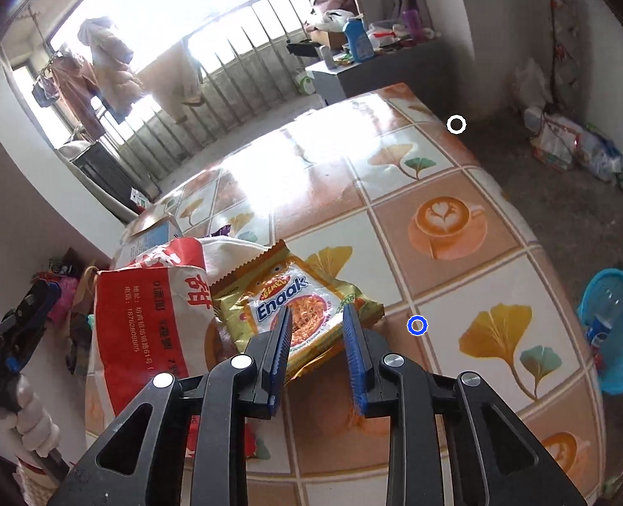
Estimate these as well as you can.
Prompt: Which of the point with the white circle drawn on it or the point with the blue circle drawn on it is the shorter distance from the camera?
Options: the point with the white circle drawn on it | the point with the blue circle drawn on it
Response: the point with the blue circle drawn on it

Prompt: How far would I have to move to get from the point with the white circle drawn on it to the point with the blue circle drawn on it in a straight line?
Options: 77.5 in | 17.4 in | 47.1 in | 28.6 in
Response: 47.1 in

